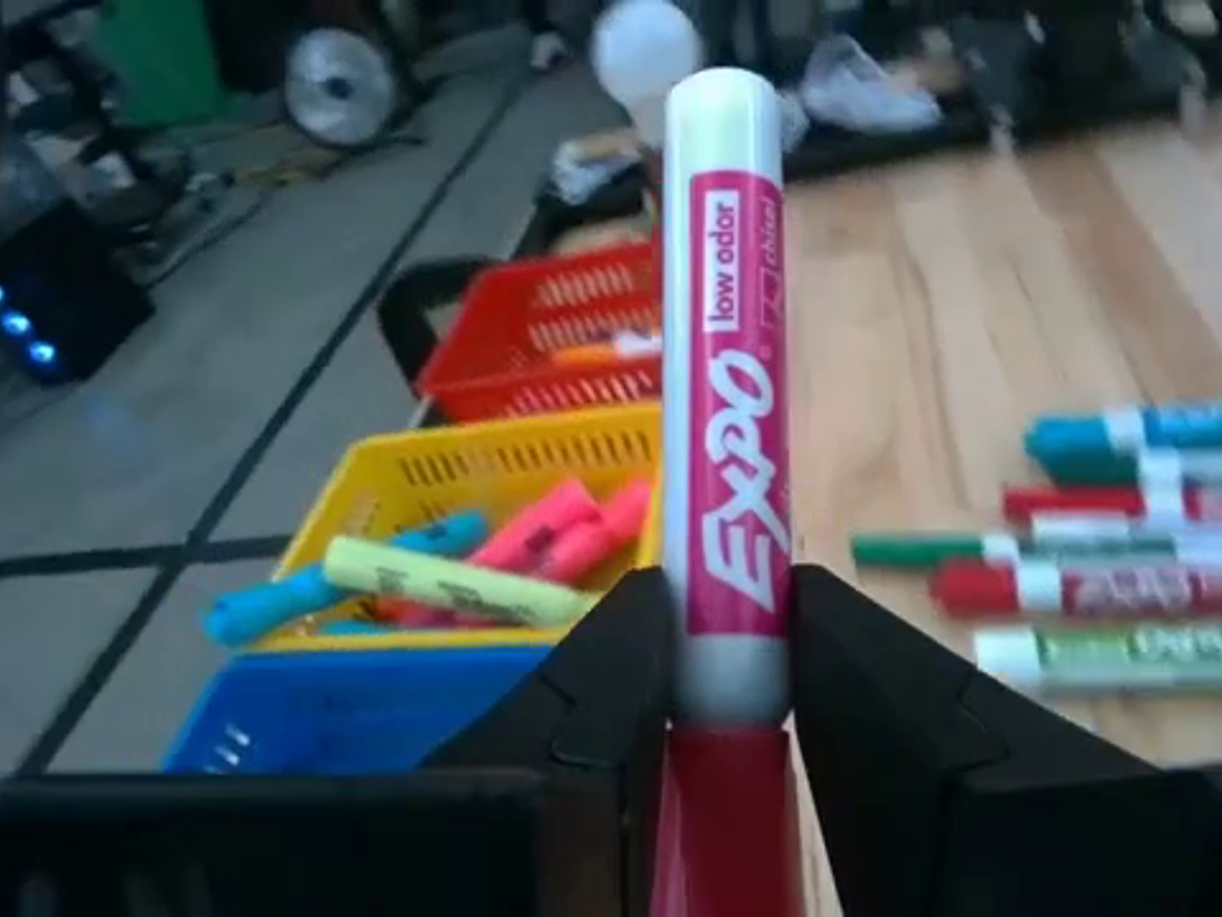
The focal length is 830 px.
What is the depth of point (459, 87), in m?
4.280
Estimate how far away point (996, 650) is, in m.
0.253
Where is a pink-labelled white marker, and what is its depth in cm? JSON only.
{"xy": [729, 533], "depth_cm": 10.0}
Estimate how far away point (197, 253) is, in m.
3.549
